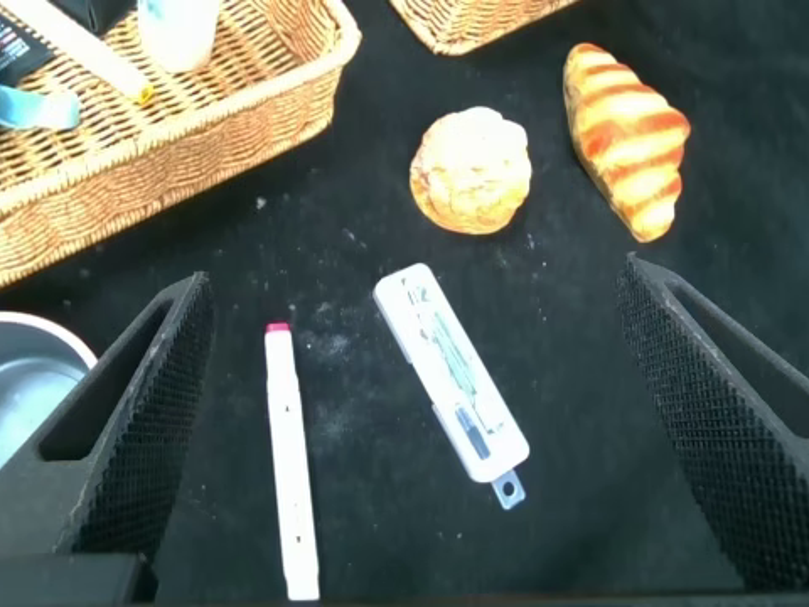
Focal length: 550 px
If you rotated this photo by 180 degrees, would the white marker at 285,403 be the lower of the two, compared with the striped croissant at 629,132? no
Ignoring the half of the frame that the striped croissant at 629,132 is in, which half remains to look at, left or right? left
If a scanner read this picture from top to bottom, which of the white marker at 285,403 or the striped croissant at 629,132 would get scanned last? the white marker
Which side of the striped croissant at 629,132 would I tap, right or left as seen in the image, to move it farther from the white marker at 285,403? left
